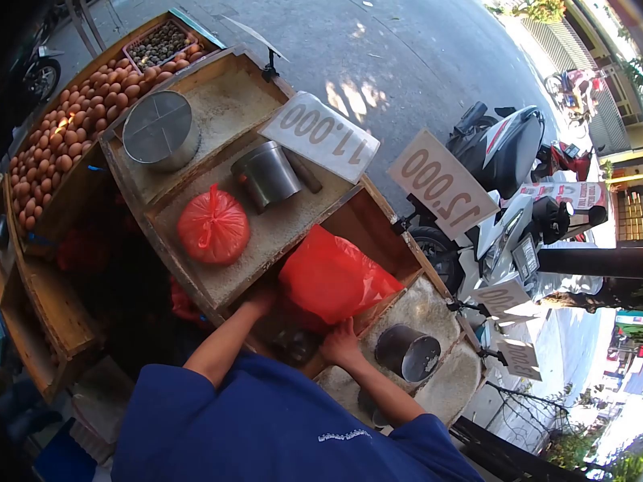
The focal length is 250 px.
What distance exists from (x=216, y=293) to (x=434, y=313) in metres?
0.614

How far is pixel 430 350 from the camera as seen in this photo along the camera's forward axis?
55.4 cm

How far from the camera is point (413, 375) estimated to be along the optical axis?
537mm

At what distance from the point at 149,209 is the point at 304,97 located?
45.0 centimetres

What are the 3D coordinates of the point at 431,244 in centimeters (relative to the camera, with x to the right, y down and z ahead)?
(64.0, 1.4, 134.2)

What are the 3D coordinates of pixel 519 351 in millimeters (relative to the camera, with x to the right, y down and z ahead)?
(576, 322, 493)

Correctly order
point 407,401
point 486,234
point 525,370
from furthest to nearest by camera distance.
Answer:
1. point 486,234
2. point 525,370
3. point 407,401

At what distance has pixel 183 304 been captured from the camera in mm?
627

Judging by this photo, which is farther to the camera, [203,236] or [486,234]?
[486,234]

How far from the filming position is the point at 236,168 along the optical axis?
56.0 cm

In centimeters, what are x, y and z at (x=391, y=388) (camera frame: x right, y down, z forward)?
(13.3, 28.9, 40.9)

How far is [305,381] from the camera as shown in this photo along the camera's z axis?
394mm

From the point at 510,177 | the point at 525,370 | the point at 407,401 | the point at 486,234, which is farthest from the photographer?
the point at 510,177

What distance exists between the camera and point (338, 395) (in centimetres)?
58.7

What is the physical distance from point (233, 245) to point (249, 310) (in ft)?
0.498

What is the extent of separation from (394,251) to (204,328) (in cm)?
59.6

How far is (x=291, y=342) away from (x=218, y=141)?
65.0 centimetres

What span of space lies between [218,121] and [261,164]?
26.2 centimetres

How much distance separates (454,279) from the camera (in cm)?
124.4

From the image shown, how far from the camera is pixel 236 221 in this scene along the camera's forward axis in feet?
1.781

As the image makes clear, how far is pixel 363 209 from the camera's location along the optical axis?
696 mm

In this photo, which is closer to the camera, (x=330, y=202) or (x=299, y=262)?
(x=299, y=262)

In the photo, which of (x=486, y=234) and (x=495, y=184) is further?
(x=495, y=184)
